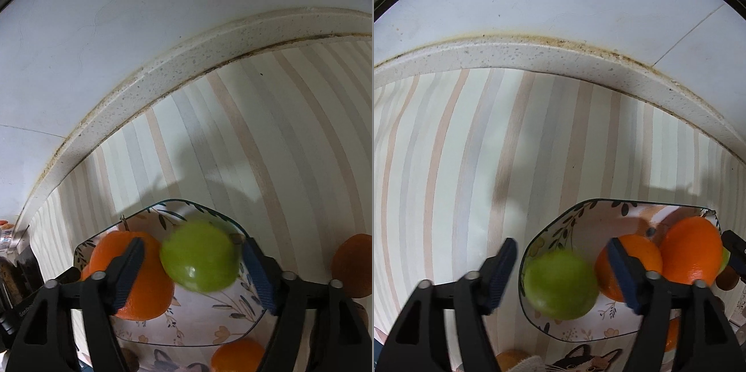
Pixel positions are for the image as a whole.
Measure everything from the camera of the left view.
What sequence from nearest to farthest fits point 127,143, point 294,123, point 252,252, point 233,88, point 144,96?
point 252,252
point 294,123
point 233,88
point 144,96
point 127,143

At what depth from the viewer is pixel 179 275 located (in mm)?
104

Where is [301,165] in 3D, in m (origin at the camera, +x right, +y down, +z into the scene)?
(0.100, -0.019, 0.130)

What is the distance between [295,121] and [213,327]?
21.9 cm

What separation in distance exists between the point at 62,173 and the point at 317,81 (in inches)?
15.21

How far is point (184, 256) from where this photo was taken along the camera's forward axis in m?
0.102

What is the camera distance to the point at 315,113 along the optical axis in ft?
0.404

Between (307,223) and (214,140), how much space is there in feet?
0.376

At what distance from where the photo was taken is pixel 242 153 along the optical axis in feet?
0.499

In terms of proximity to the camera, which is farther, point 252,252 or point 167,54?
point 167,54

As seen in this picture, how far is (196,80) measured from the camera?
6.78 inches

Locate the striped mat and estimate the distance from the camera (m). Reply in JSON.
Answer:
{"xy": [313, 229], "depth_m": 0.122}

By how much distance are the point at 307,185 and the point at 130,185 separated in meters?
0.185

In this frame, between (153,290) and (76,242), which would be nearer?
(153,290)

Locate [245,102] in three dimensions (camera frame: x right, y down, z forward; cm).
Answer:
(5.7, -8.1, 15.2)

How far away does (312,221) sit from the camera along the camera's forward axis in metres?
0.123

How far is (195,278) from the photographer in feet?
0.324

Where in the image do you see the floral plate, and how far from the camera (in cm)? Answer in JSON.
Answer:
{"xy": [194, 332], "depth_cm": 14.5}

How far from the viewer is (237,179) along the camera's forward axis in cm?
15.3
